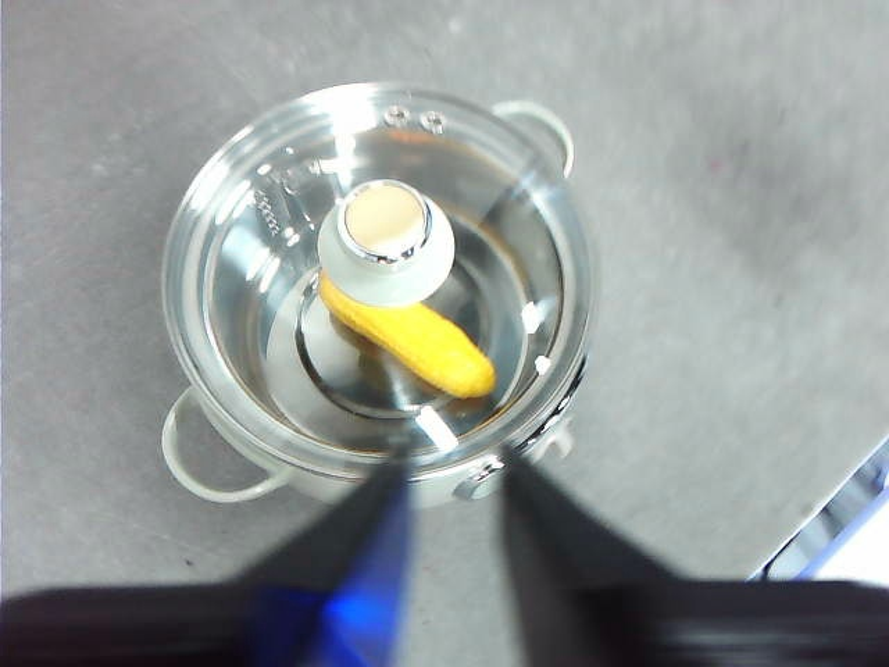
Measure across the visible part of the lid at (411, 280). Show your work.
Physical size ≈ 23.6 cm
Opposite edges: (164, 280), (589, 280)
Size in the image = 589 - 164 = 425 px
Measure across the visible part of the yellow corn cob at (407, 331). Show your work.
Physical size ≈ 3.7 cm
Opposite edges: (392, 354), (425, 306)
Size in the image = sqrt((425 - 392)^2 + (354 - 306)^2) = 58 px
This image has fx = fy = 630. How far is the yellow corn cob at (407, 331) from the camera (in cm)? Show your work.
Distance = focal length * physical size / size in the image = 630 * 3.7 / 58 = 40.2 cm
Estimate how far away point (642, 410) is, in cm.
47.9
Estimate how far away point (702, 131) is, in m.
0.566
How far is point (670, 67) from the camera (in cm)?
58.7
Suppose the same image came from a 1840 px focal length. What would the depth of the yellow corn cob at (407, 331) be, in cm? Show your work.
Distance = focal length * physical size / size in the image = 1840 * 3.7 / 58 = 117.4 cm
